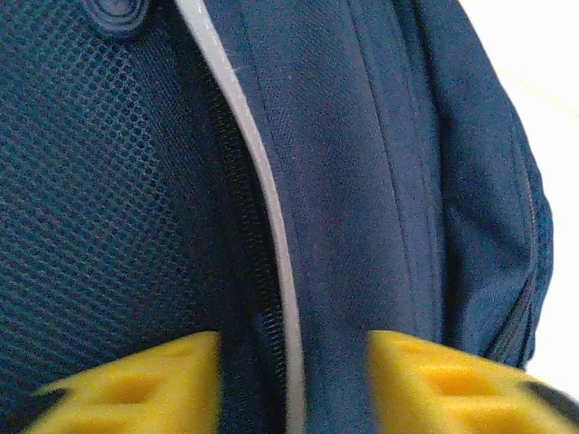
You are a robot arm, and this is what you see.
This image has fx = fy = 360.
Of point x=395, y=410 and point x=541, y=377, the more remote from the camera is point x=541, y=377.
From where the picture was taken, point x=342, y=90 is about 4.3 inches away.
The camera depth at point x=13, y=290 is 2.8 inches.
The straight-line distance between point x=98, y=235 and point x=406, y=362 is 2.9 inches.
The actual distance between point x=217, y=198 and point x=342, y=90 is close to 2.1 inches.
The Euclidean distance from point x=541, y=377 to point x=13, y=290 measures 10.9 inches.
The camera sees point x=217, y=198 at a depth of 3.5 inches.
